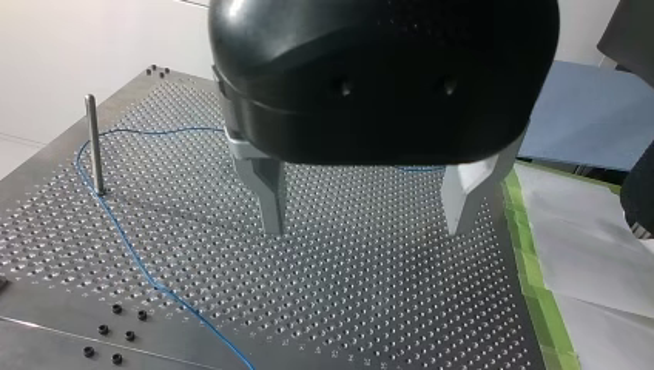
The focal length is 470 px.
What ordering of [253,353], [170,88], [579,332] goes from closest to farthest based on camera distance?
[253,353] < [579,332] < [170,88]

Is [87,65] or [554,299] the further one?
[87,65]

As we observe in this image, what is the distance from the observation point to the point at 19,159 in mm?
1734

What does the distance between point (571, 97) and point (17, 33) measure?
172.4cm

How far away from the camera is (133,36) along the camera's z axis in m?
1.484

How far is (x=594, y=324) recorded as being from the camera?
27.46 inches

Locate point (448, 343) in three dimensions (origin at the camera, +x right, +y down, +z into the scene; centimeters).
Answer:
(14.9, 18.5, 60.7)

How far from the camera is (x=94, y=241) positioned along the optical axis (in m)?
0.618

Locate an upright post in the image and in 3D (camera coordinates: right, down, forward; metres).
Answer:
(94, 142), at (-0.326, -0.078, 0.645)

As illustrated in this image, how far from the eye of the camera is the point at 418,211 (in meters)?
0.835

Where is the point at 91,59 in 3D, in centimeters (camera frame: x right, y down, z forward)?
(-79.8, -46.6, 156.0)

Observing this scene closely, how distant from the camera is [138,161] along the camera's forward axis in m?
0.779

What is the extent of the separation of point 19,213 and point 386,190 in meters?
0.573

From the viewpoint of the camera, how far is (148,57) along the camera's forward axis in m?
1.523

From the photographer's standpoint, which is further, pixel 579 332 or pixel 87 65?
pixel 87 65

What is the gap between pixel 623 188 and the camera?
3.471 ft

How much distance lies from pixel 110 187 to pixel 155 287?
21.7 cm

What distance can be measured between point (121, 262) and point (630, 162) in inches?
43.08
